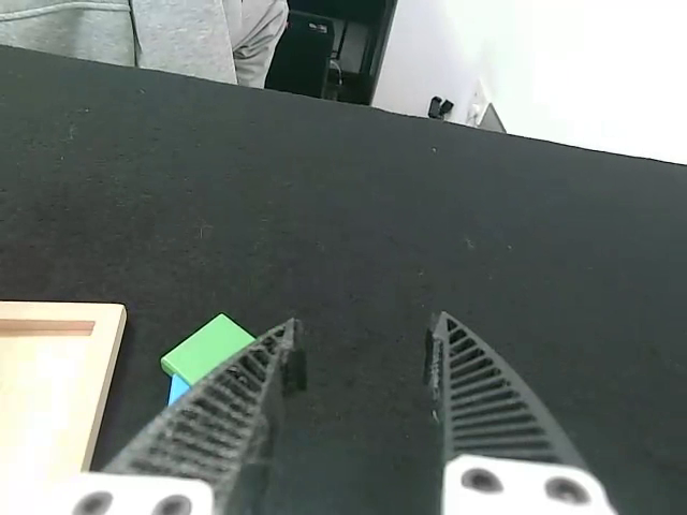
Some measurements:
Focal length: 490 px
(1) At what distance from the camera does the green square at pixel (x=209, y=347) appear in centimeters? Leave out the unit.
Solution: 20.4
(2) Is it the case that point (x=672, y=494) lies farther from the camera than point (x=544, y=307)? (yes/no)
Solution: No
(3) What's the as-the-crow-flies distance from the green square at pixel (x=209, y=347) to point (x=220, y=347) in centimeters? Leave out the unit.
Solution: 0.4
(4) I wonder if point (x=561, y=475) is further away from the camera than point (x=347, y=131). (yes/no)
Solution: No
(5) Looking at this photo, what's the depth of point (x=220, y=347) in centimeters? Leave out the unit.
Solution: 20.4
